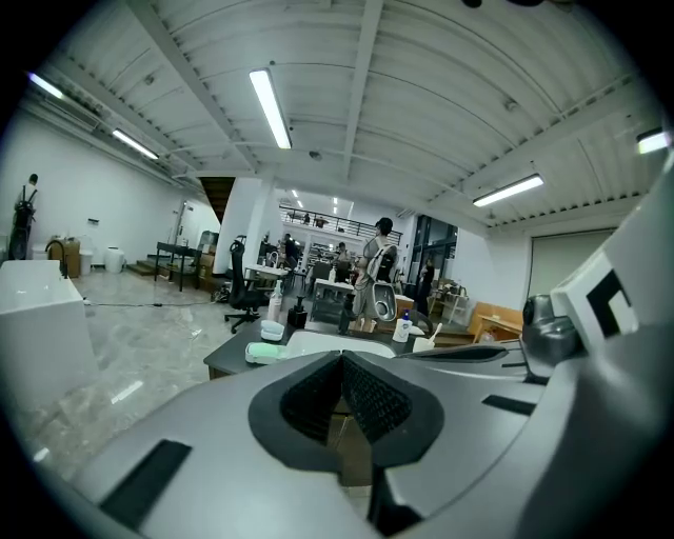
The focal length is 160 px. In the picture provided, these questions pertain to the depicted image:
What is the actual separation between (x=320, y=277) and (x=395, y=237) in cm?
360.1

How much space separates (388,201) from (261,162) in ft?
9.159

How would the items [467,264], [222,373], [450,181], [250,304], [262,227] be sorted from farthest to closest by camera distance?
[467,264]
[262,227]
[450,181]
[250,304]
[222,373]

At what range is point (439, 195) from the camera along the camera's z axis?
266.6cm

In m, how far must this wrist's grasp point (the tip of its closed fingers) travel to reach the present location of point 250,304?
2.065

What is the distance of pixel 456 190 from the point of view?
6.763ft

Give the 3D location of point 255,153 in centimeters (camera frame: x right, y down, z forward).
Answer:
(-163.5, -232.4, 243.5)

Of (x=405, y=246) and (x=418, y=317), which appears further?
(x=405, y=246)

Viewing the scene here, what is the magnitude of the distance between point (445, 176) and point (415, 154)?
0.694 metres

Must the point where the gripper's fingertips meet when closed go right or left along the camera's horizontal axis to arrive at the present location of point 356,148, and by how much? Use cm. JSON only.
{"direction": "right", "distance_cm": 24.0}

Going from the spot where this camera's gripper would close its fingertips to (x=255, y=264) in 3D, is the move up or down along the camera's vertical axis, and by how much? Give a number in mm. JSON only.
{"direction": "up", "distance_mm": 222}

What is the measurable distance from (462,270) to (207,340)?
569.0 cm

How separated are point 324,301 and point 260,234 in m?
1.862

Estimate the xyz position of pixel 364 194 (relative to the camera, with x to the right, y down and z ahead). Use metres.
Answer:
(0.498, -1.598, 3.002)

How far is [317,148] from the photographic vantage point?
2.160 m

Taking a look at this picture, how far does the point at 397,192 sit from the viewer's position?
2945 mm

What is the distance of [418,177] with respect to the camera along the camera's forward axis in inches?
93.73

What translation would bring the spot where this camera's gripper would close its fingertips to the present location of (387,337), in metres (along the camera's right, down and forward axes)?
(0.237, 0.282, 0.673)

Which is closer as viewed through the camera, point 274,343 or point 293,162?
point 274,343

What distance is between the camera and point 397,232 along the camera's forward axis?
18.508 feet

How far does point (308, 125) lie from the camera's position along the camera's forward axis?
171.5 centimetres

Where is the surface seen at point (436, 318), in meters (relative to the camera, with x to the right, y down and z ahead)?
(2.637, 1.239, 3.903)

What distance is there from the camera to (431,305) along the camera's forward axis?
14.464 ft

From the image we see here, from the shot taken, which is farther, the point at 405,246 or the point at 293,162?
the point at 405,246

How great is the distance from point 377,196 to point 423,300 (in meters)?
3.270

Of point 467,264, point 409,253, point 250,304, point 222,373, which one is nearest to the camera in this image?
point 222,373

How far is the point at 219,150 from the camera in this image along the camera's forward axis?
2.268m
